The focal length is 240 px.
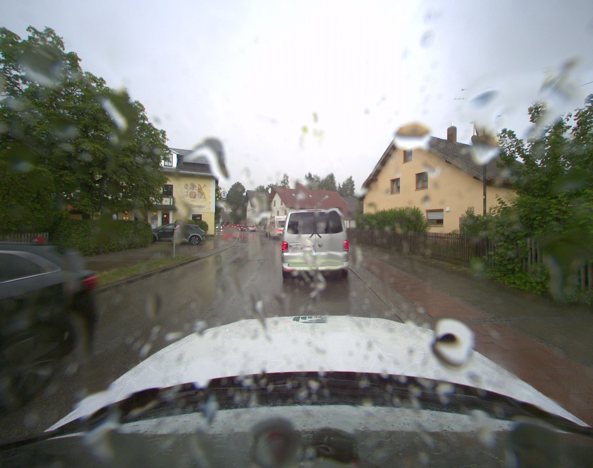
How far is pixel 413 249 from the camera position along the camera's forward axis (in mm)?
10202

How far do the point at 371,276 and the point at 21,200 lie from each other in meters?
11.1

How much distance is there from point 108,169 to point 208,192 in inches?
642

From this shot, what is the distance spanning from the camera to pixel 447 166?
14734 millimetres

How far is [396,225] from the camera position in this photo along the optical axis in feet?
38.3

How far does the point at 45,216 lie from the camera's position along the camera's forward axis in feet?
29.9

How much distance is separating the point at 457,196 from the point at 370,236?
226 inches

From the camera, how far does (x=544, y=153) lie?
475 cm

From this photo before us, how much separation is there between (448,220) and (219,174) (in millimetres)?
22240

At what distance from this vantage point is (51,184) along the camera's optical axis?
357 inches

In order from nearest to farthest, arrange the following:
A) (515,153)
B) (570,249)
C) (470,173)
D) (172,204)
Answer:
(570,249) < (515,153) < (470,173) < (172,204)

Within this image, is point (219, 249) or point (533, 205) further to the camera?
point (219, 249)

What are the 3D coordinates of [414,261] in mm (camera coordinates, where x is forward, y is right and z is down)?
(8734, 4354, 1000)

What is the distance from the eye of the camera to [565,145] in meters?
5.21

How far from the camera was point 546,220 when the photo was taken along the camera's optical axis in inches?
198

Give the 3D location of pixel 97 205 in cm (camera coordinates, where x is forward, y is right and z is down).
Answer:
(1262, -991, -144)

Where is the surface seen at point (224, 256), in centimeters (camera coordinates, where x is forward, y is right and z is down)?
(1305, -378, 114)

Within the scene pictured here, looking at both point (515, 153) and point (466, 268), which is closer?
point (515, 153)

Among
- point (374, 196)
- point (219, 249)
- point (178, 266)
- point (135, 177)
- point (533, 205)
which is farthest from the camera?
point (374, 196)

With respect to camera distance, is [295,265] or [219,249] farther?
[219,249]

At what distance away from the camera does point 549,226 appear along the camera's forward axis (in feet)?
15.8

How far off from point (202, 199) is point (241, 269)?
20608 millimetres

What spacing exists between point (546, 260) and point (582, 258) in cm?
113
